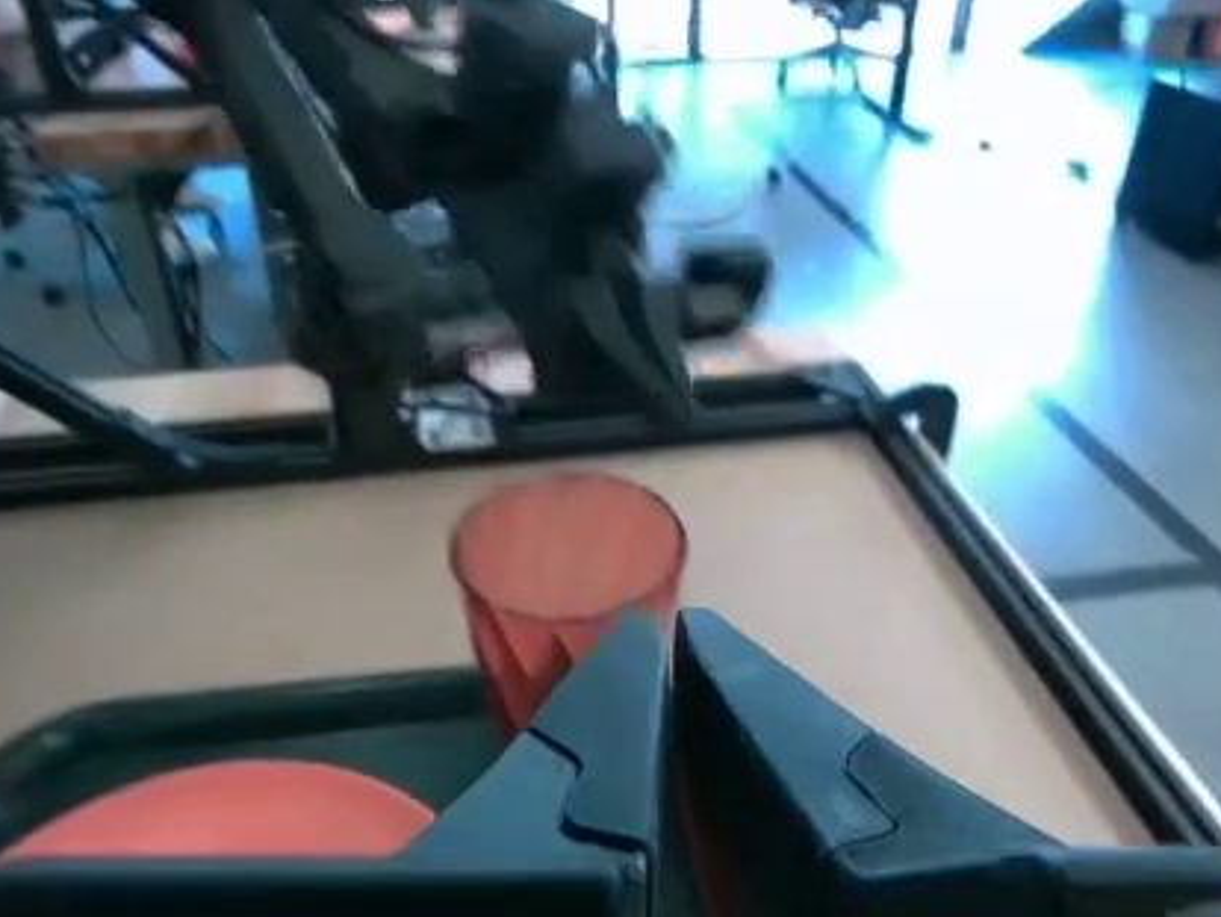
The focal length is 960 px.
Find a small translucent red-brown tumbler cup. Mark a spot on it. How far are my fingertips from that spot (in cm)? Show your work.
Where the fingertips would meet: at (682, 669), depth ≈ 10.9 cm
Small translucent red-brown tumbler cup: at (570, 538), depth ≈ 40.0 cm
Forward = object depth − fingertip depth = 40.0 − 10.9 = 29.1 cm
Right of the fingertips ≈ -1.8 cm
Down from the fingertips ≈ -0.5 cm
Total distance = √(forward² + right² + down²) = √(29.1² + (-1.8)² + (-0.5)²) = 29.2 cm
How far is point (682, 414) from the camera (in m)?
0.420
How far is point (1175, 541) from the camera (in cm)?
215.9
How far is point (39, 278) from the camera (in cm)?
309.0
